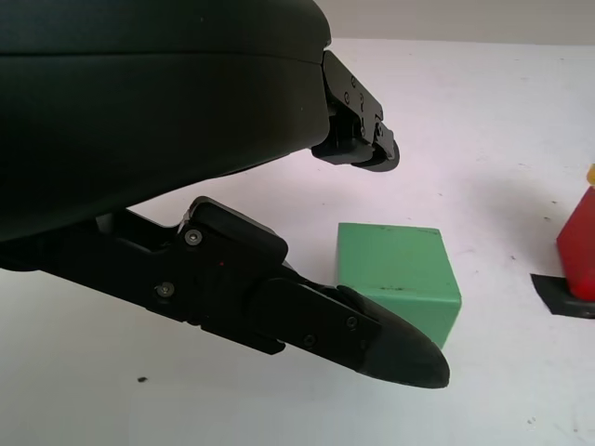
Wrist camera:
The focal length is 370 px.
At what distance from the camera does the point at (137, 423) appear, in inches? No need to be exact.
The depth is 6 inches.
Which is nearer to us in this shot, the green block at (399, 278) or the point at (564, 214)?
the green block at (399, 278)
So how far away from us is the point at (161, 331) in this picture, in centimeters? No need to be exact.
18 centimeters, roughly.
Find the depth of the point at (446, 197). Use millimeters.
263 millimeters, roughly.
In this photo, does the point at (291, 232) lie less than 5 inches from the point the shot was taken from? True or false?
false
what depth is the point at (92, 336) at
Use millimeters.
Around 182 millimeters.
